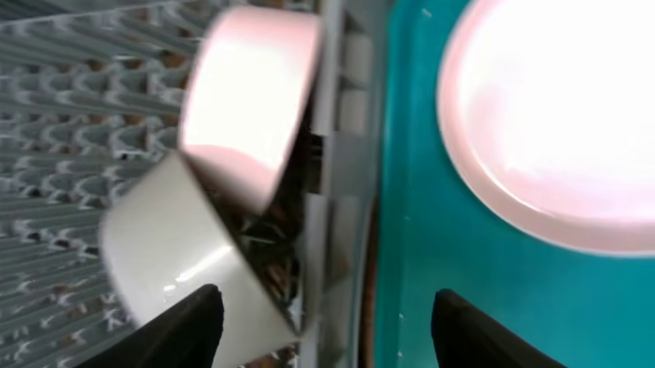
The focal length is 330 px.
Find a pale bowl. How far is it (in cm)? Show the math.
Pixel: (175, 245)
Edge pixels: (130, 314), (236, 245)
Span in pixels = sqrt((236 - 130)^2 + (314 - 245)^2) = 126 px
Physical span ≈ 5.2 cm
Depth = focal length * physical span / span in pixels = 330 * 5.2 / 126 = 13.6 cm
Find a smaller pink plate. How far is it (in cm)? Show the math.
Pixel: (251, 102)
Edge pixels: (188, 83), (302, 119)
Span in pixels = sqrt((302 - 188)^2 + (119 - 83)^2) = 120 px
Physical span ≈ 5.5 cm
Depth = focal length * physical span / span in pixels = 330 * 5.5 / 120 = 15.1 cm
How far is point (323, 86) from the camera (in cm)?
16.0
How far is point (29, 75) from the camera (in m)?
0.374
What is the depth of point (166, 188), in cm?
13.8
